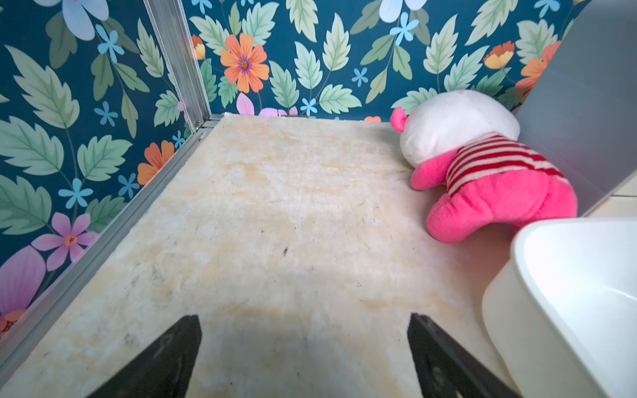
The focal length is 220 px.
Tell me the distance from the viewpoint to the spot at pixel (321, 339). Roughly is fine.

6 inches.

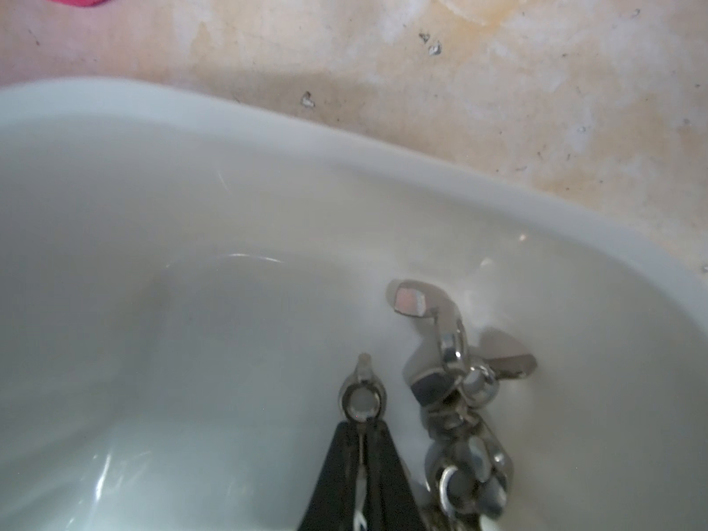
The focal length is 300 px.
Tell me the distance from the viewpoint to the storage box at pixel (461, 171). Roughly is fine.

4 inches.

